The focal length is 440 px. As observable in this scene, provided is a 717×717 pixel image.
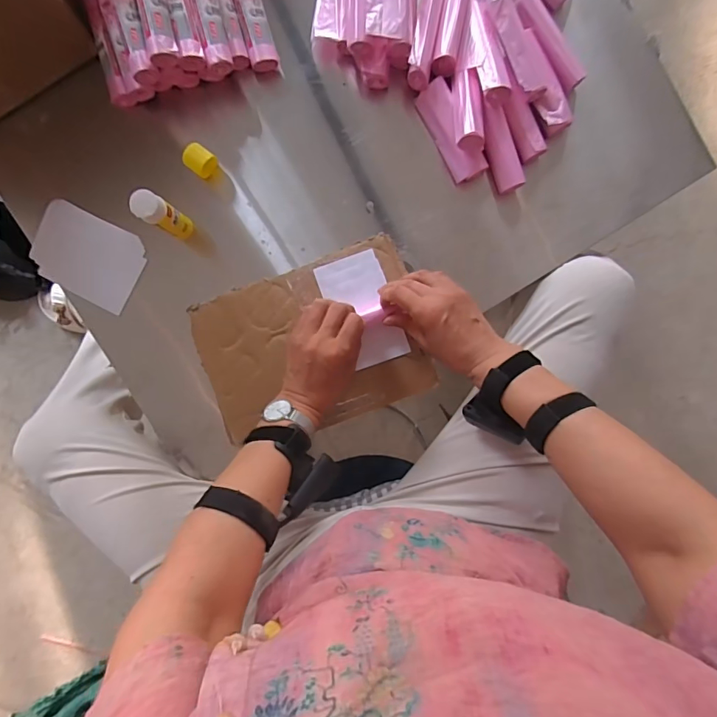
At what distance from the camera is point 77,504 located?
1.741 feet

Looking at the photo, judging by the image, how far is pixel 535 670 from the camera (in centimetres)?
22.4

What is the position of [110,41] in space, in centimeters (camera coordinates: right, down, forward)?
(-28.8, -36.8, 50.9)

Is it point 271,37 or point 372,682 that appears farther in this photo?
point 271,37

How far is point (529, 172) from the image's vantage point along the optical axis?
23.03 inches

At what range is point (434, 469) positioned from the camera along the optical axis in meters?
0.550

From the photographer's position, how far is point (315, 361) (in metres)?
0.467

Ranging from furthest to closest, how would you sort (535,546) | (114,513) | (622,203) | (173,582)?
(622,203), (114,513), (535,546), (173,582)

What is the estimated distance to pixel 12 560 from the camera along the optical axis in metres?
1.054

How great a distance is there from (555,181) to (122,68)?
0.556 m

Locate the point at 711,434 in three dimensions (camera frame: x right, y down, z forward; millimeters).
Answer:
(934, 200, 1162)

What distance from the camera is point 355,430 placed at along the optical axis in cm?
109.2

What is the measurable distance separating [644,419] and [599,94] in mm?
870

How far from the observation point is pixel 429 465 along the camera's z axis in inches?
22.14

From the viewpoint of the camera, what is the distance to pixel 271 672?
0.242m

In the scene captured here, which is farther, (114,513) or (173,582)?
(114,513)

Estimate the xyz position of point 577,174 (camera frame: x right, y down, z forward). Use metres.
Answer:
(0.298, -0.250, 0.596)

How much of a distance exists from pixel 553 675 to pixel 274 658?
151mm

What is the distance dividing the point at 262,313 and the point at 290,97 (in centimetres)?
29.8

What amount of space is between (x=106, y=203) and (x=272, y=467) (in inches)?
16.11

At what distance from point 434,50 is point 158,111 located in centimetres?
35.4

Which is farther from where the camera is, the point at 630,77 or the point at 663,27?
the point at 663,27

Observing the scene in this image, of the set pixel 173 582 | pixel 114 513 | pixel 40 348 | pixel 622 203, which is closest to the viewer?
pixel 173 582
